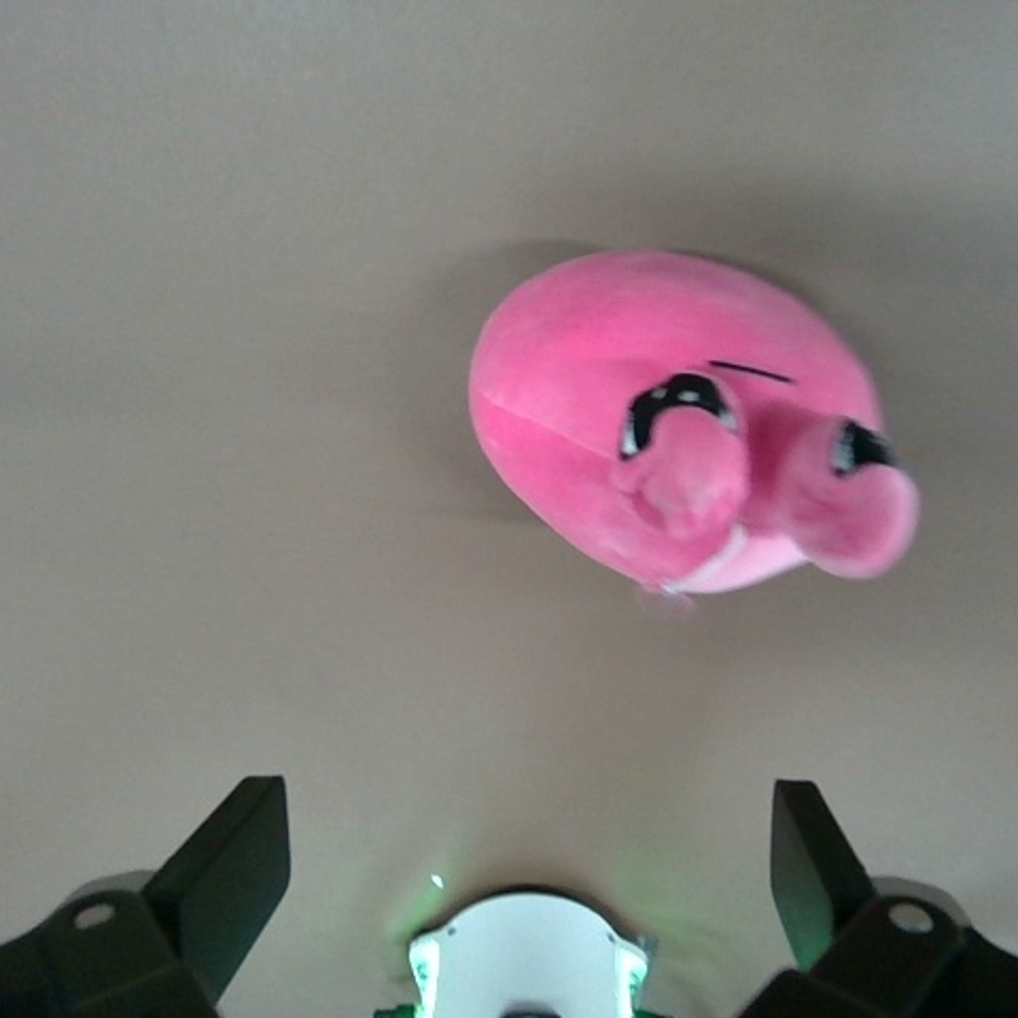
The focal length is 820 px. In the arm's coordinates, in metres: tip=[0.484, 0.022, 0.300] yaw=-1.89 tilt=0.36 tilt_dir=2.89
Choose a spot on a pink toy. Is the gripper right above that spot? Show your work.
Pink toy: at (667, 404)
Where the gripper would land: (543, 464)
Gap right in the picture ≈ 0.044 m
Gap up in the picture ≈ 0.043 m
Picture right, in the arm's axes = (cos(yaw), sin(yaw)) = (cos(-1.89), sin(-1.89)) = (-0.314, -0.949)
Picture up, in the arm's axes = (-sin(yaw), cos(yaw)) = (0.949, -0.314)
Move = gap right × picture right + gap up × picture up = 0.044 × (-0.314, -0.949) + 0.043 × (0.949, -0.314) = (0.027, -0.055) m
New position = tip + move = (0.484, 0.022) + (0.027, -0.055) = (0.511, -0.033) m
Length of the move = √(0.027² + (-0.055)²) = 0.061 m
Lined up (within 0.02 m)? 0.061 ≥ 0.02, so no
